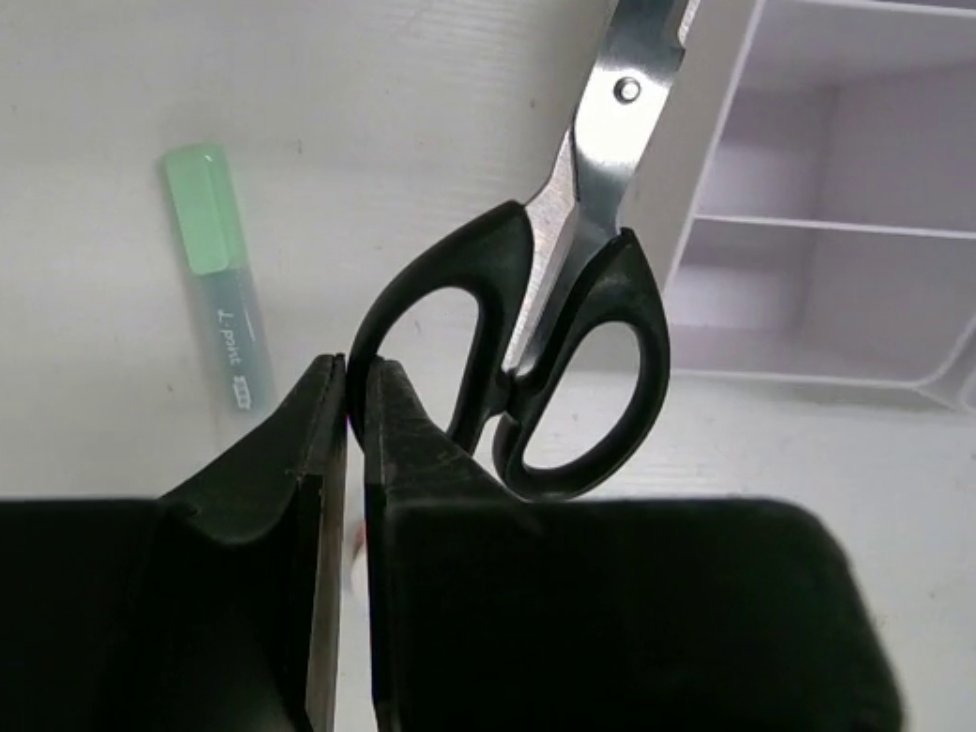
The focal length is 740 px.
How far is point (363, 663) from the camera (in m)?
0.306
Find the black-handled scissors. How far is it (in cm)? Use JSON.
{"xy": [549, 267], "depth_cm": 13.5}
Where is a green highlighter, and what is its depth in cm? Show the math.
Pixel: (194, 169)
Endpoints: (198, 288), (249, 275)
Span in pixels = √((249 − 198)² + (288 − 275)²) = 53 px
Real span ≈ 1.9 cm
Distance = focal length × real span ÷ span in pixels = 740 × 1.9 ÷ 53 = 26.5 cm
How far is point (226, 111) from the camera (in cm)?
26.8
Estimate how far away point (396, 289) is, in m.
0.136
